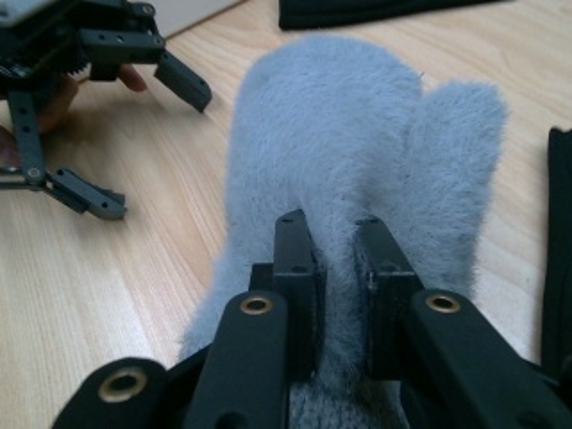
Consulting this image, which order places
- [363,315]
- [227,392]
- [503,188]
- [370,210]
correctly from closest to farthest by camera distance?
1. [227,392]
2. [363,315]
3. [370,210]
4. [503,188]

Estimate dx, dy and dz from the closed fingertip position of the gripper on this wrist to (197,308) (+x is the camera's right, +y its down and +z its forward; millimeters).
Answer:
(-54, 39, 77)

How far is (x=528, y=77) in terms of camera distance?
235mm

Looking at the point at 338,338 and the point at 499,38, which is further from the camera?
the point at 499,38

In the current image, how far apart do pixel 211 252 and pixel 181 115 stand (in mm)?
119

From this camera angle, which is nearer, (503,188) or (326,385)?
(326,385)

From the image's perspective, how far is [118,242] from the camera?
221mm

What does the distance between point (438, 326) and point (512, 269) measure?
5.27 inches

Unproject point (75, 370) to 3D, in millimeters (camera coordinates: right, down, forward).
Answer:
(-98, 73, 182)

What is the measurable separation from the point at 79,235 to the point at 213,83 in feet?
0.47

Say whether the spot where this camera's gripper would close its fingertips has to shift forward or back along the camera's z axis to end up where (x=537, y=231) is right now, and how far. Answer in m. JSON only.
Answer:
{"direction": "forward", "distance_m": 0.067}

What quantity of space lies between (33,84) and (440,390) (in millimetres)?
243

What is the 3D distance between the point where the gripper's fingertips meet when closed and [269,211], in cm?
2.2

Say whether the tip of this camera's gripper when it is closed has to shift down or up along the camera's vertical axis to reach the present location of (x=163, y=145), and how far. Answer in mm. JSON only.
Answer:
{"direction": "up", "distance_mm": 52}

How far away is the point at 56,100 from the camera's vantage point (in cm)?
24.7

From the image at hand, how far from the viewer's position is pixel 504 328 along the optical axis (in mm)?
159

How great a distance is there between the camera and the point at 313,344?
0.08 m

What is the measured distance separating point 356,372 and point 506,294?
0.11 m

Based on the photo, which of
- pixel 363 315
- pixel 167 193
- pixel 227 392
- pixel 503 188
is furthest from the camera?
pixel 167 193

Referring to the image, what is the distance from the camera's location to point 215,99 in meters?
0.28

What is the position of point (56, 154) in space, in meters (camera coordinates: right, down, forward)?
(-0.161, -0.042, 0.274)

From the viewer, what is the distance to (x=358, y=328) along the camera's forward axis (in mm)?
88

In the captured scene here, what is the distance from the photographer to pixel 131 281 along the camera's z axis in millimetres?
205

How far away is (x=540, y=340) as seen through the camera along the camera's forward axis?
0.15 metres

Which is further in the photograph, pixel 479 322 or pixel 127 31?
pixel 127 31

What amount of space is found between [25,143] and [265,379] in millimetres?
203

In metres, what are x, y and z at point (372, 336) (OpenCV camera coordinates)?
(0.017, 0.024, 0.075)
